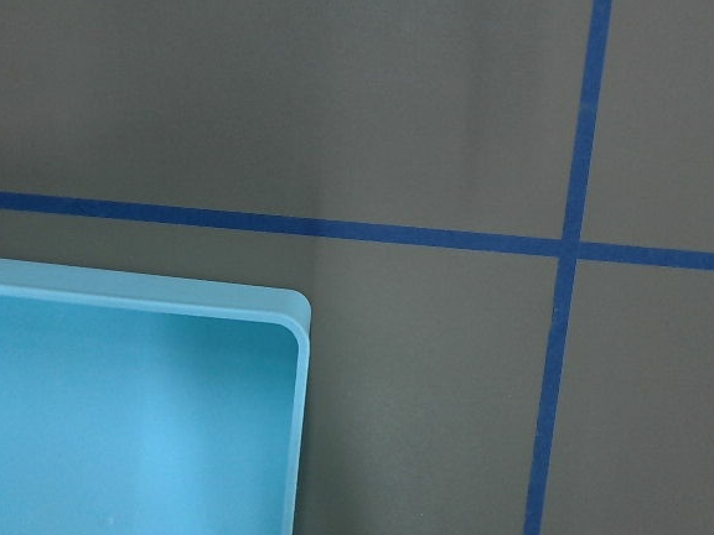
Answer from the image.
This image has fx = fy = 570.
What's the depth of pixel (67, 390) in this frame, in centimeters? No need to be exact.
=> 34 cm
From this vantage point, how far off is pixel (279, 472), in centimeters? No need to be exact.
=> 35 cm
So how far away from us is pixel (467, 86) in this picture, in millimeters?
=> 321 mm
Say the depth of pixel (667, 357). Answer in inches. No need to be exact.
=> 13 in
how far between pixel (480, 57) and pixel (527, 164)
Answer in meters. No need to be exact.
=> 0.07 m
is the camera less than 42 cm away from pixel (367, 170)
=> yep
